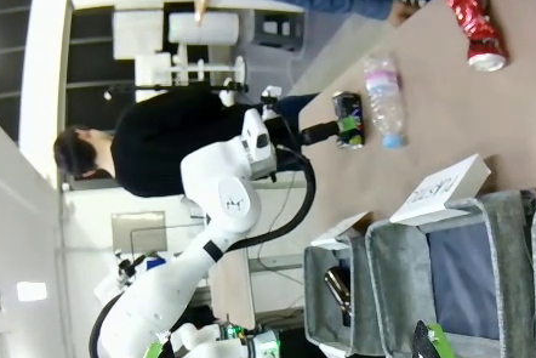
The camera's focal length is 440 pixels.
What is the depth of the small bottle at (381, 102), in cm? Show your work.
True size ≈ 5.7 cm
Edges: (369, 104), (402, 99)
Apparent size = √((402 - 369)² + (104 - 99)²) = 33 px
Distance from the camera = focal length · true size / apparent size = 440 · 5.7 / 33 = 76.0 cm
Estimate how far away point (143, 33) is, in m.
5.547
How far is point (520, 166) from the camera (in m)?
0.490
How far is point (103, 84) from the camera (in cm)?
543.1
